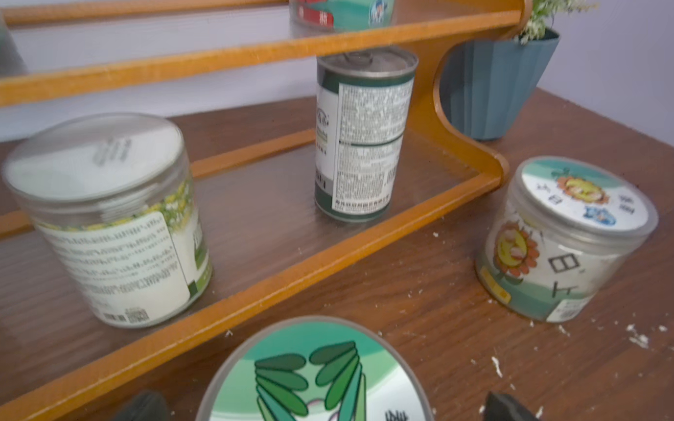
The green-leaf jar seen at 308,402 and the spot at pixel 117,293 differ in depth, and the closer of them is the green-leaf jar seen at 308,402.
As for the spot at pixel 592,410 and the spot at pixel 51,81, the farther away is the spot at pixel 592,410.
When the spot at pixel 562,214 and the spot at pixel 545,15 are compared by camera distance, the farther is the spot at pixel 545,15.
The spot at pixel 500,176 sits 35 cm from the camera.
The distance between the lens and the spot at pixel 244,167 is 35 cm.
